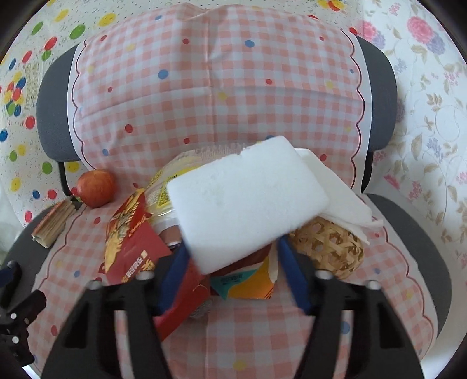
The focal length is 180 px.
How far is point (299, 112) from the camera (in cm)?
25.1
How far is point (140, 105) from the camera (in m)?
0.213
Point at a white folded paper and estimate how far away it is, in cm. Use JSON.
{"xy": [341, 195], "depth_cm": 15.8}
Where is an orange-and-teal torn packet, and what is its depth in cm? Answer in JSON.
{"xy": [248, 284], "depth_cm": 14.7}
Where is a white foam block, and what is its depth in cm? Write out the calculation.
Position in the image: (245, 201)
Edges: (225, 156), (268, 244)
Apparent size = √((268 - 225)² + (244 - 156)²) = 98 px
Actual size ≈ 6.4 cm
Distance from the camera = focal length × actual size / apparent size = 180 × 6.4 / 98 = 11.8 cm
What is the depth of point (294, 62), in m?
0.212
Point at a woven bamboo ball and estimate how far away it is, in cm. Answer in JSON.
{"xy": [327, 248], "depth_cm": 12.6}
